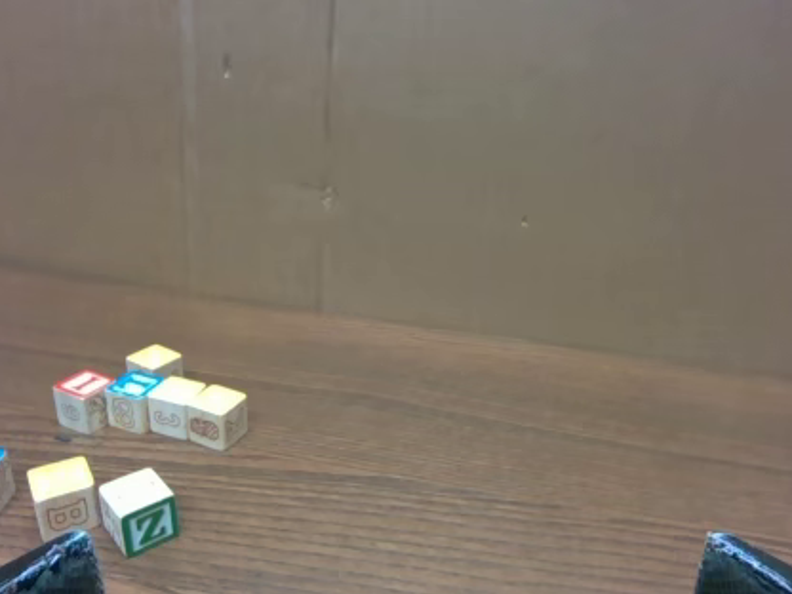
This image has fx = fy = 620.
How much is the width of the white-and-red printed wooden cube at 80,400? Give it in cm. Tell me briefly.
I'd put it at 3.4 centimetres.
